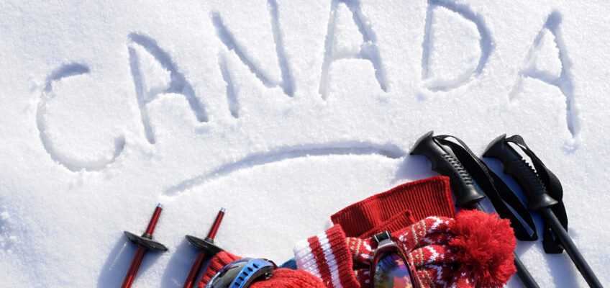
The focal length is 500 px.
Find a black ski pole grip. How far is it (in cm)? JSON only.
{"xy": [521, 173], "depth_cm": 82.3}
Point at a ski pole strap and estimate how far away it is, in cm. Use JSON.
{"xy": [551, 191], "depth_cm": 82.9}
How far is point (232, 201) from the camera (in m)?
0.824
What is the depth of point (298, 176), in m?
0.836
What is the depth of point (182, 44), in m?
0.851
